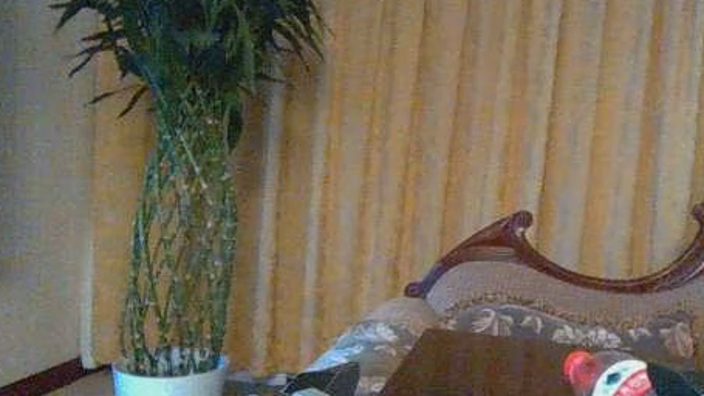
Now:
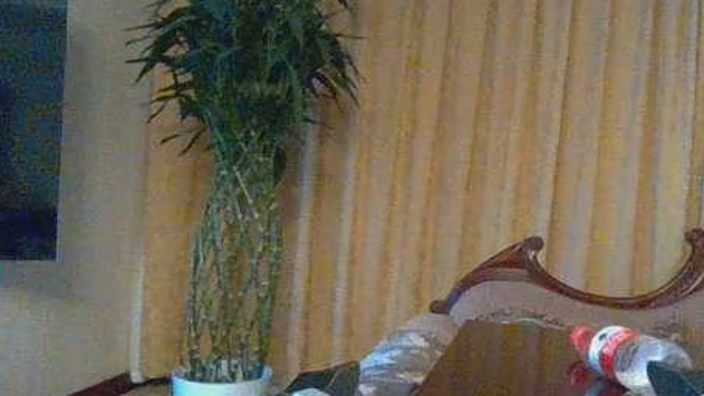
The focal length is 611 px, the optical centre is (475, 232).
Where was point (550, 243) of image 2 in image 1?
[540, 219]
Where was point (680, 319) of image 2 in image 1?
[685, 306]
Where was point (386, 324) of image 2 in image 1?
[361, 305]
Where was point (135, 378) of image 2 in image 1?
[88, 366]
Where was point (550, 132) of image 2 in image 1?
[541, 93]
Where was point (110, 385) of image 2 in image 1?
[53, 376]
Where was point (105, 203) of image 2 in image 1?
[43, 171]
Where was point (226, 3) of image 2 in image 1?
out of view
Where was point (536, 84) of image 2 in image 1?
[526, 39]
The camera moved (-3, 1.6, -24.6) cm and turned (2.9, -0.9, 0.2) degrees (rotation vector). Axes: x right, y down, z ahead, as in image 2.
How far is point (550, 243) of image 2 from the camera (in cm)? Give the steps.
Same point in image 1: (540, 219)
Lens distortion: small
With the camera's turn undone = (540, 219) rotated by (-2.9, 0.9, -0.2) degrees = (550, 250)
Disparity in y = 250 - 243 = 7 px, too small to triangulate
Estimated depth ≈ 259.9 cm
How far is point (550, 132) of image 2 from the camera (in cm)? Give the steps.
Same point in image 1: (541, 93)
Lens distortion: small
With the camera's turn undone = (541, 93) rotated by (-2.9, 0.9, -0.2) degrees = (550, 125)
Disparity in y = 125 - 132 = -7 px, too small to triangulate
Estimated depth ≈ 260.0 cm
